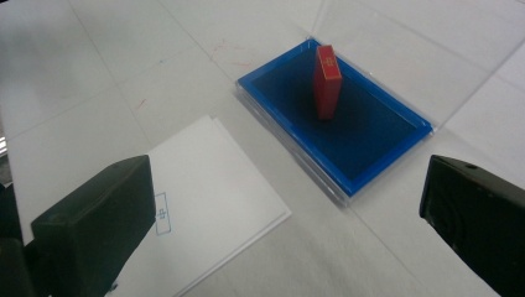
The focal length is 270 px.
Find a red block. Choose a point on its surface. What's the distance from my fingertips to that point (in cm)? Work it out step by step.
Where the fingertips would meet: at (283, 163), depth ≈ 11.2 cm
Red block: at (327, 79), depth ≈ 16.8 cm
Forward = object depth − fingertip depth = 16.8 − 11.2 = 5.6 cm
Right of the fingertips ≈ 3.2 cm
Down from the fingertips ≈ -4.9 cm
Total distance = √(forward² + right² + down²) = √(5.6² + 3.2² + (-4.9)²) = 8.1 cm
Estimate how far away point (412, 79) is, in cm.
23.5
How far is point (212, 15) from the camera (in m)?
0.31
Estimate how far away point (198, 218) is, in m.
0.19
